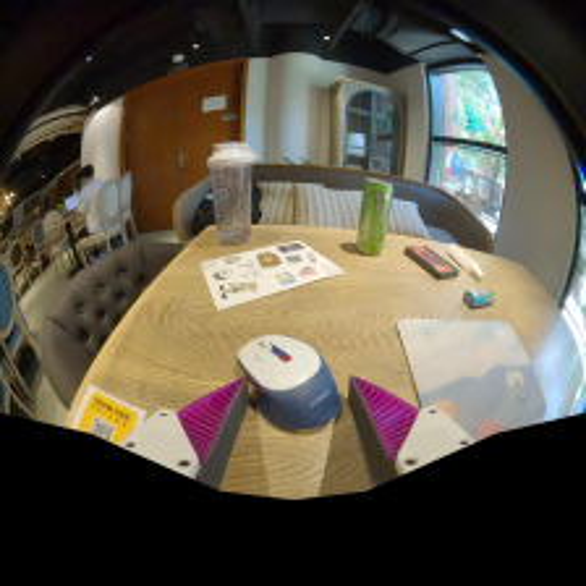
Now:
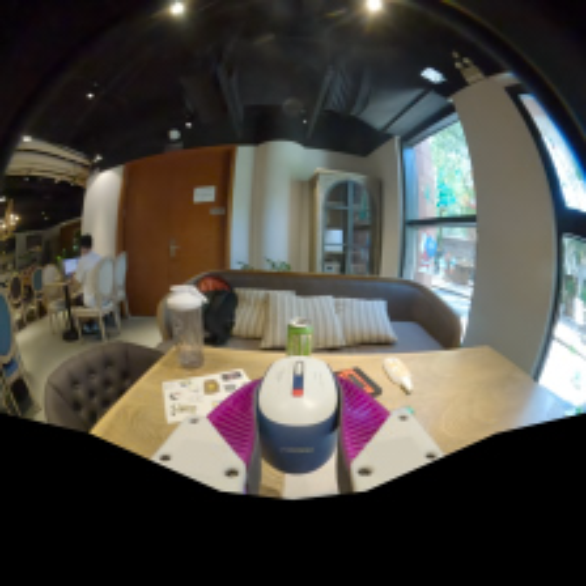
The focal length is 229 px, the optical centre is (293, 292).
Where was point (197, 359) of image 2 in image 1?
[242, 233]
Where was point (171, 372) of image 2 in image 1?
[209, 252]
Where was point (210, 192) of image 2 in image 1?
[220, 100]
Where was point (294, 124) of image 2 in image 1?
[313, 39]
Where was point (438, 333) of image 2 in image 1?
[469, 244]
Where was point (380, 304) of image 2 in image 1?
[412, 206]
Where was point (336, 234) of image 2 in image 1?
[358, 137]
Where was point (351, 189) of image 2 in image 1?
[375, 99]
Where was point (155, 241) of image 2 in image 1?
[162, 155]
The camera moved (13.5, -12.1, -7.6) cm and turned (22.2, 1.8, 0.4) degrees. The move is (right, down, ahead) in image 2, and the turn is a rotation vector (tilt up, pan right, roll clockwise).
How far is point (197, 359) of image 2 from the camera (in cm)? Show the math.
Same point in image 1: (242, 233)
Lens distortion: too large to triangulate
Depth by eye ≈ 55.7 cm
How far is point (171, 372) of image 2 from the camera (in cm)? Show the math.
Same point in image 1: (209, 252)
Lens distortion: too large to triangulate
Depth by eye ≈ 52.0 cm
